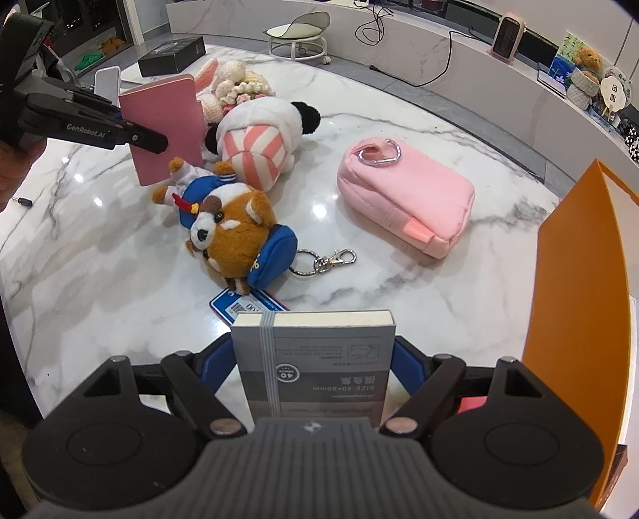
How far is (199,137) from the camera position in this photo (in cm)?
24.7

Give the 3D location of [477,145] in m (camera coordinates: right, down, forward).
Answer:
(0.219, -0.168, 0.338)

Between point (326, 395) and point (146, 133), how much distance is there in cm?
23.5

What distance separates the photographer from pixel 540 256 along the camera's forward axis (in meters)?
0.25

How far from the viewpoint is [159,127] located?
0.22m

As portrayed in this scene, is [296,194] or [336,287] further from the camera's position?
[296,194]

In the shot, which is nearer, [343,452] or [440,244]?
[343,452]

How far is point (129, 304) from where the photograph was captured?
22.4 cm

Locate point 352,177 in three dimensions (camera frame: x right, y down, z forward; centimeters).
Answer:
(3.2, -7.7, 24.2)

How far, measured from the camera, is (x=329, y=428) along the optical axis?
54 mm

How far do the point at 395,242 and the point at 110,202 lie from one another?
0.31m

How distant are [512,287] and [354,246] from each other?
0.519ft

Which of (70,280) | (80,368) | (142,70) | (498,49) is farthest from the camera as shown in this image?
(498,49)

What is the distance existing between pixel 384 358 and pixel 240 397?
0.394ft

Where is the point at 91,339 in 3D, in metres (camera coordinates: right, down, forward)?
(-0.197, 0.062, 0.206)

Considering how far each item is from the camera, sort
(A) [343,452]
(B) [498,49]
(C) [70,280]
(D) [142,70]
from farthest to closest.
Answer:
(B) [498,49], (D) [142,70], (C) [70,280], (A) [343,452]

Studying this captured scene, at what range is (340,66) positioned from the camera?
1245mm

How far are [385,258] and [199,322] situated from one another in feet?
0.53

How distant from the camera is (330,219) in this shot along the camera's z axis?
26.9cm

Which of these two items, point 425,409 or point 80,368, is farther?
point 80,368

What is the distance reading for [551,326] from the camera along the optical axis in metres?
0.18

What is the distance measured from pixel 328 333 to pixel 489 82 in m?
1.38

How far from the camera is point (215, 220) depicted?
194 mm
